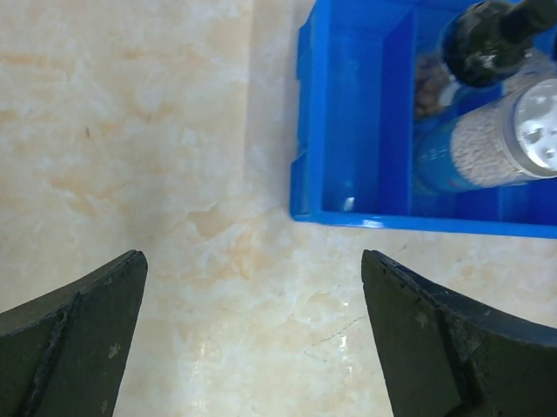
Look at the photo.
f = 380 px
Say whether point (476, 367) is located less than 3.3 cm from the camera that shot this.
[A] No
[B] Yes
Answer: [A] No
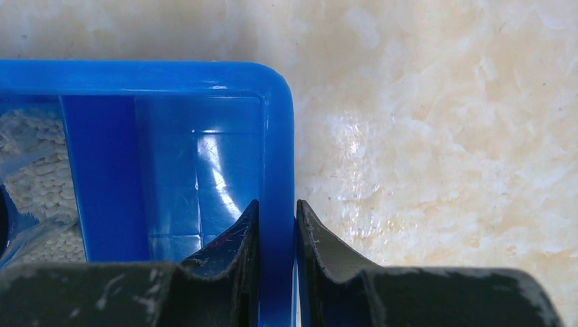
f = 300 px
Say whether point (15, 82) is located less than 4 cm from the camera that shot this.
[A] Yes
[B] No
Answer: [B] No
